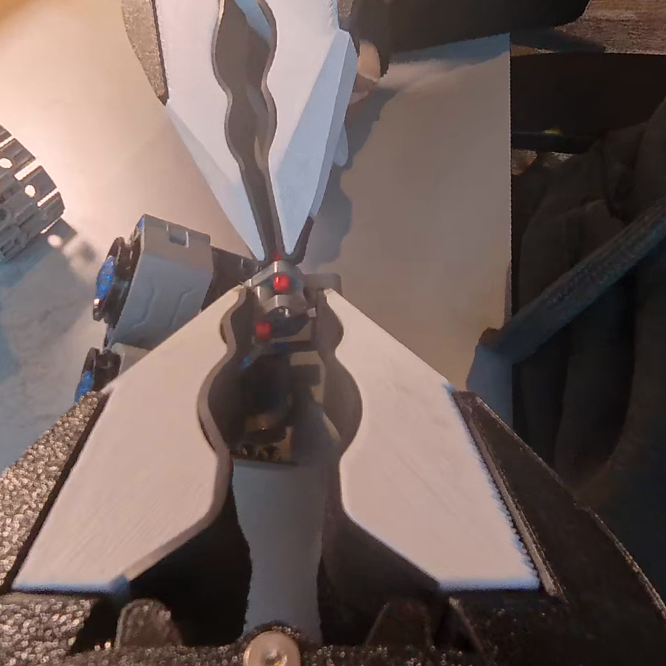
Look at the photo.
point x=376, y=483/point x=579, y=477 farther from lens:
point x=579, y=477
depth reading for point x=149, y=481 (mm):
74
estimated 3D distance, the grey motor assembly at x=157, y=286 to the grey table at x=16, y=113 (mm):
211
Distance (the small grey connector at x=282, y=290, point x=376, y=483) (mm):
79
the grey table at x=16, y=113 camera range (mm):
277
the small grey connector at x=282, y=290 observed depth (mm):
145
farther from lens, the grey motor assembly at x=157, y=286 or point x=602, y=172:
point x=602, y=172
